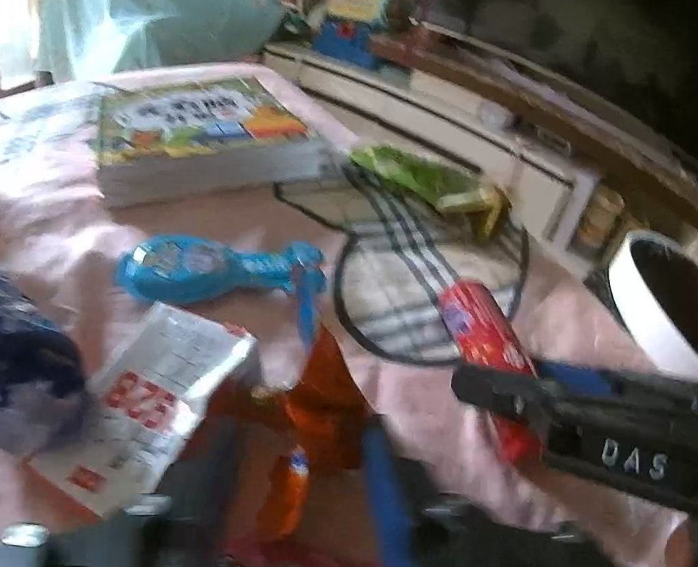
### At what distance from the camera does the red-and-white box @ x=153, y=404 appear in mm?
123

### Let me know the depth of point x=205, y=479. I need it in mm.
82

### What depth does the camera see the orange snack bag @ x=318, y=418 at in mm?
112

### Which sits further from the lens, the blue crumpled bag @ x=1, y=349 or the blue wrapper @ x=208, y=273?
blue wrapper

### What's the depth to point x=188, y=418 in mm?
121

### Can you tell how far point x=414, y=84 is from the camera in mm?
1154

